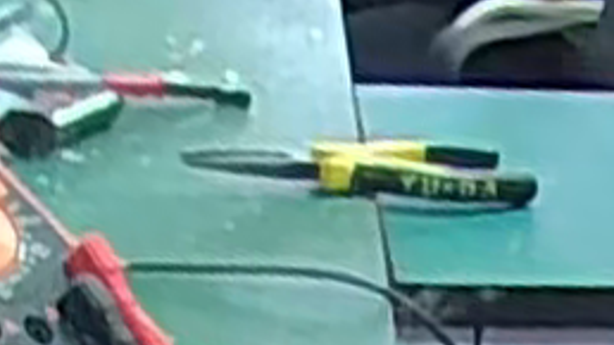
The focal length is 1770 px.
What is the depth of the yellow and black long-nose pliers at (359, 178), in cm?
79.7
